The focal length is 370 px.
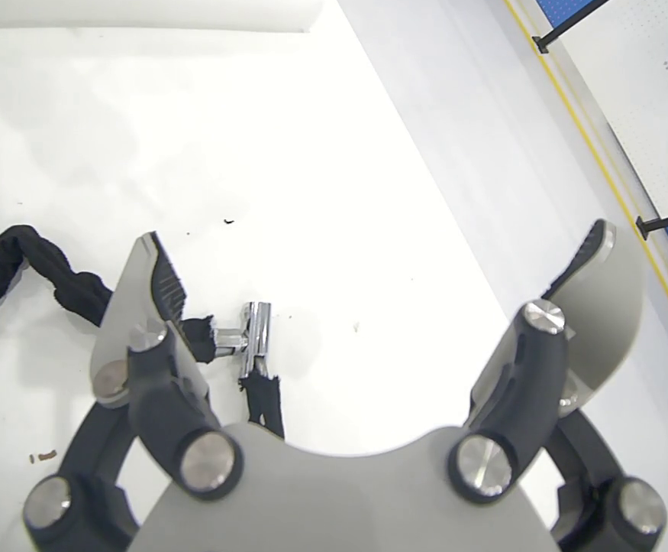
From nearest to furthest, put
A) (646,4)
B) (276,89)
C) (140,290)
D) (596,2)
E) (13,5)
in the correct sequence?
1. (140,290)
2. (13,5)
3. (276,89)
4. (646,4)
5. (596,2)

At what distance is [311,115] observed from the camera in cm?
33.1

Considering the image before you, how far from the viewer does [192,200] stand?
26.3 cm

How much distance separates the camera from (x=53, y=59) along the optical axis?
0.229 metres

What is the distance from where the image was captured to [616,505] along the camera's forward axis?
0.069m

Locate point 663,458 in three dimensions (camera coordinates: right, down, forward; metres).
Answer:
(1.617, 0.917, 1.779)

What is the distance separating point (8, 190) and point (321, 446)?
255 millimetres

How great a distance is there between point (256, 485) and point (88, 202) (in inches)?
9.15

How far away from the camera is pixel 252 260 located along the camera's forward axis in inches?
10.98

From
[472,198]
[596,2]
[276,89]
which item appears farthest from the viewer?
[596,2]

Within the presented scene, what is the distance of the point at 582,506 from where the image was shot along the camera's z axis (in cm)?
7.8

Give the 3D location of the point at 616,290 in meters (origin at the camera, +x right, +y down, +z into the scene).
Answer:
(0.060, 0.004, 0.076)

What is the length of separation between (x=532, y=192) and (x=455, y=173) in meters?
0.548

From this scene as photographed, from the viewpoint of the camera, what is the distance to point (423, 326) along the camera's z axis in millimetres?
353

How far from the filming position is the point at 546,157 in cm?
187.7

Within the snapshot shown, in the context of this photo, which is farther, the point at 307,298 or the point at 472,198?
the point at 472,198

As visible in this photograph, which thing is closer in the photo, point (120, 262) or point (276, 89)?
point (120, 262)

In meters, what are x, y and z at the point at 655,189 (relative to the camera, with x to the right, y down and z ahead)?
(2.088, -0.531, 2.155)

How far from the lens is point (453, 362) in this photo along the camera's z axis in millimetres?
364

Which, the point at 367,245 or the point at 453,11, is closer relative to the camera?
the point at 367,245

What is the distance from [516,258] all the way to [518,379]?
163.0 centimetres

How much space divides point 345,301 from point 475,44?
2.101 meters

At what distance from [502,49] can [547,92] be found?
0.433 m
